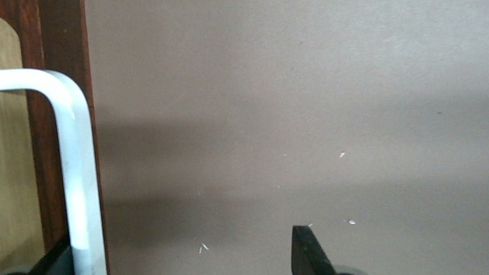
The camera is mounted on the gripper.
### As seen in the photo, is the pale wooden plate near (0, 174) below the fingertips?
No

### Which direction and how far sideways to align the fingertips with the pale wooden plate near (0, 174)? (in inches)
Left: 2.8 inches

